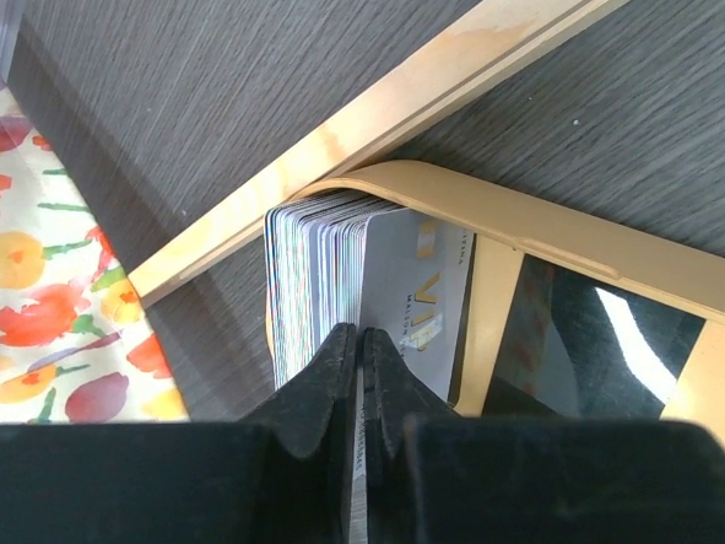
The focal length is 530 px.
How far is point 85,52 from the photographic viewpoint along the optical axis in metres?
0.280

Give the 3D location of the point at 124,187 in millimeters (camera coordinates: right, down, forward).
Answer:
(-137, -49, 305)

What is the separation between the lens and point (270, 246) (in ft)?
0.519

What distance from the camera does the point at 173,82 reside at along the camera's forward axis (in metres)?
0.247

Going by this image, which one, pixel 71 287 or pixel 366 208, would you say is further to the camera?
pixel 71 287

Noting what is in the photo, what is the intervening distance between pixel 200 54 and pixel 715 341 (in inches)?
8.70

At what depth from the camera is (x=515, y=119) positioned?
0.532 feet

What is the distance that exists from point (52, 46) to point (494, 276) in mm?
280

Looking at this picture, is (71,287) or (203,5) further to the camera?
(71,287)

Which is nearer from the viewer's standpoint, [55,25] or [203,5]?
[203,5]

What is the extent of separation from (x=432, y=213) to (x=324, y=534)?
0.297 feet

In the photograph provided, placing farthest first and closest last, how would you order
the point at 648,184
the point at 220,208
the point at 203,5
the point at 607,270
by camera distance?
the point at 203,5 → the point at 220,208 → the point at 648,184 → the point at 607,270

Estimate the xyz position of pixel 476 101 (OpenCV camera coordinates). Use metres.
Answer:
(0.036, -0.054, 0.168)

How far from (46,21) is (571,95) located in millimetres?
288

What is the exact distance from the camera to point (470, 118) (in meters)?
0.171

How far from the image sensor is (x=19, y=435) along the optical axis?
3.4 cm

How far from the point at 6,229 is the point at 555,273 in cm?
23.7

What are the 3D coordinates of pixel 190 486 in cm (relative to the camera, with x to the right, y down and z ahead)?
(-1.0, 1.3, 3.2)

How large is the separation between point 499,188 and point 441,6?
5.9cm

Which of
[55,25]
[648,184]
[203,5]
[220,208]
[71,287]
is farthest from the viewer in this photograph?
[55,25]

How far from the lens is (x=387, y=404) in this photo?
0.087m

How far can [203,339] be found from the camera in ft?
1.033

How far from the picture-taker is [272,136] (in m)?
0.223
